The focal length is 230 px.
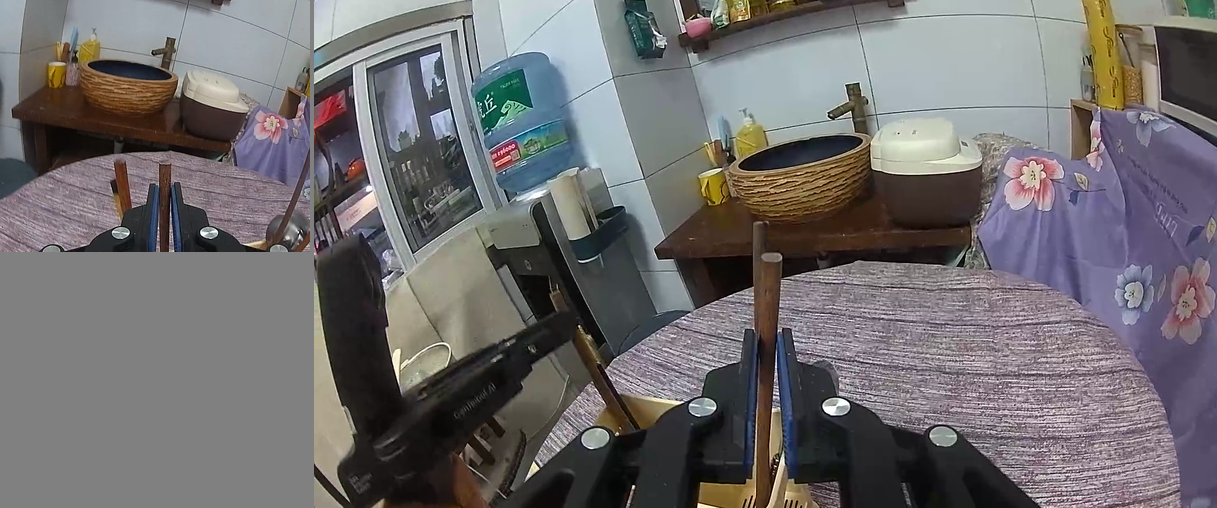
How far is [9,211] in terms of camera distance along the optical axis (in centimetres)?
31.4

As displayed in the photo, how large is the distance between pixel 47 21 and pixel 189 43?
68.1cm

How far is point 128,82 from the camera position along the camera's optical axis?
69.3cm

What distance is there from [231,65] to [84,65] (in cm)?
74.5

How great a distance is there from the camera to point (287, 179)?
0.716 meters

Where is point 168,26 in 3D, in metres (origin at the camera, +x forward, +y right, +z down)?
(1.021, 0.061, -0.483)

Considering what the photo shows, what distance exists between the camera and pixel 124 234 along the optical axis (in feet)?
0.251

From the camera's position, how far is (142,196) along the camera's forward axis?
435mm

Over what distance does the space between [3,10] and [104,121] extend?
56.7 centimetres

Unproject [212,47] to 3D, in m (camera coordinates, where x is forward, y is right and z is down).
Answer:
(1.066, 0.287, -0.402)

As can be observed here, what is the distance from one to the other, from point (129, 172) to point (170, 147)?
1.021ft

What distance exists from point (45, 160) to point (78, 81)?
38.8 cm

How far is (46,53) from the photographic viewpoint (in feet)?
2.893

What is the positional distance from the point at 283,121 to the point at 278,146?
0.097m

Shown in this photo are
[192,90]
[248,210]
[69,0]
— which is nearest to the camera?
[248,210]

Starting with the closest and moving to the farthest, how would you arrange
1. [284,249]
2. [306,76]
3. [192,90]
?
[284,249]
[192,90]
[306,76]

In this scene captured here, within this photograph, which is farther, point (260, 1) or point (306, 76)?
point (306, 76)

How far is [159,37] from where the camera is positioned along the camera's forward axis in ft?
3.421

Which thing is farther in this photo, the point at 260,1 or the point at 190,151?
the point at 260,1

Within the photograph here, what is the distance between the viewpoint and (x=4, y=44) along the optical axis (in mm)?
640

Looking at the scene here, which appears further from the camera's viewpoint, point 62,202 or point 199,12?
point 199,12

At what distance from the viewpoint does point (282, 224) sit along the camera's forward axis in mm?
152

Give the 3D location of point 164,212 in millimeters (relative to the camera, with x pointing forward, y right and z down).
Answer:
(113, 5, 46)
